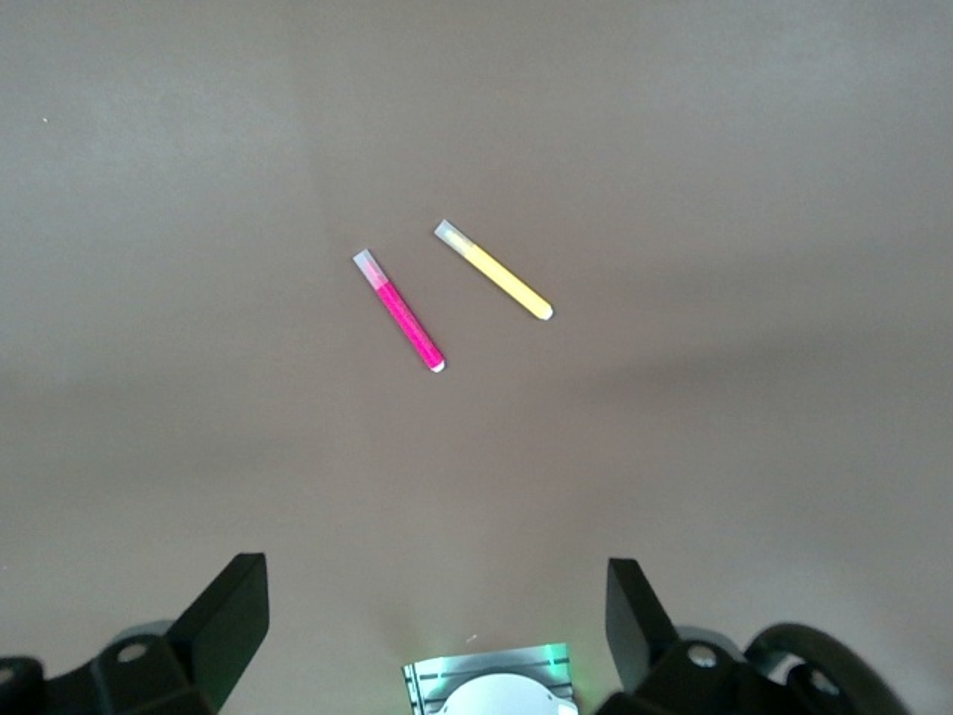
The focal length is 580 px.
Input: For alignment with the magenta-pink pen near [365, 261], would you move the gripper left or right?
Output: left
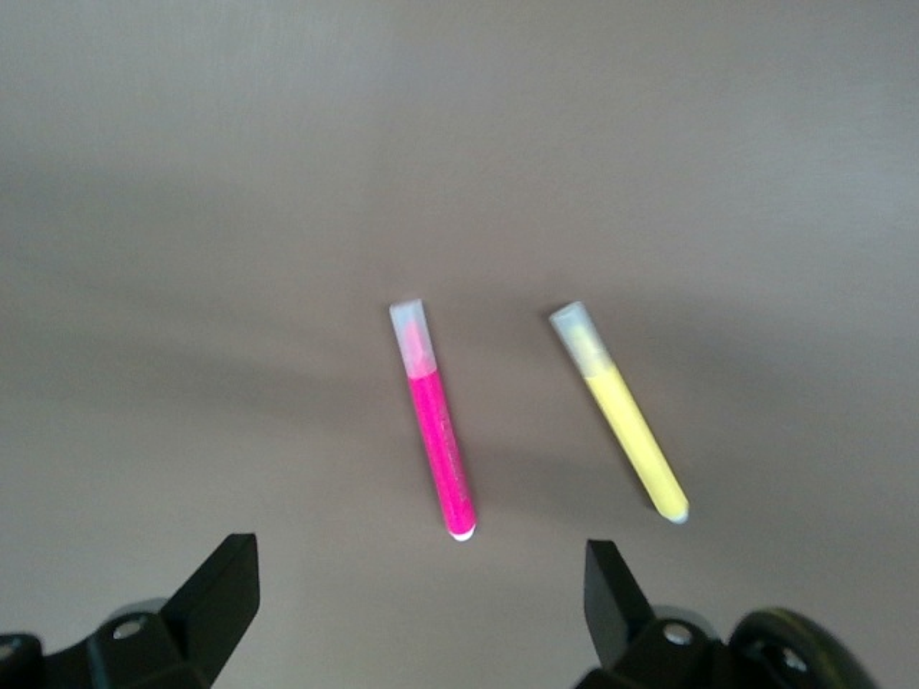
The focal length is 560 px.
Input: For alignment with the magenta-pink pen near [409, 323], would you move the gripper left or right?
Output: left
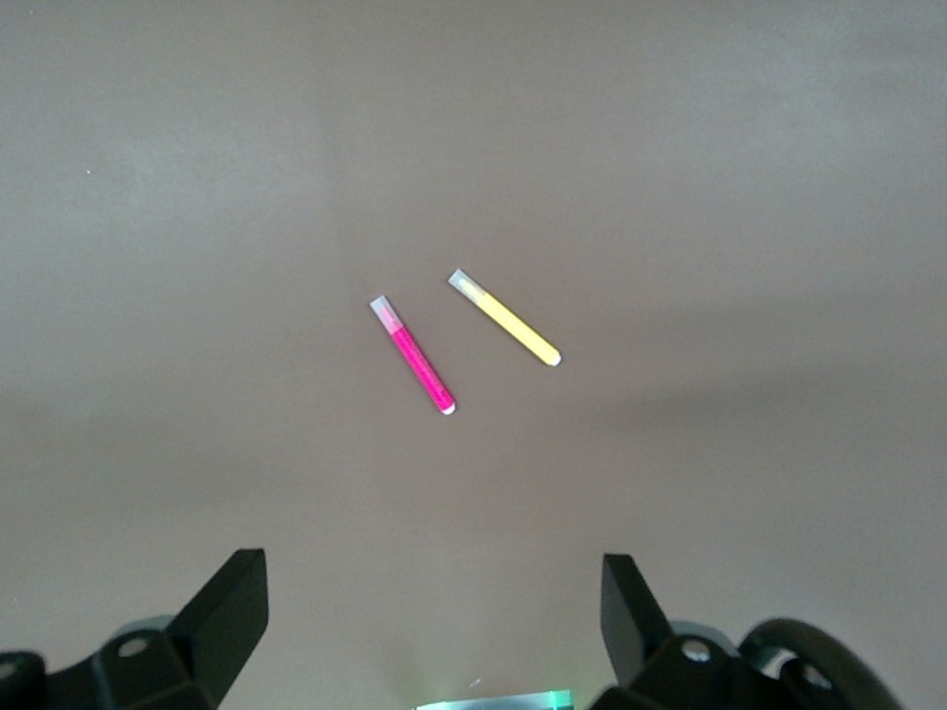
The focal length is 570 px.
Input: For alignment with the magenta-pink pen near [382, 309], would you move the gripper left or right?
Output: left
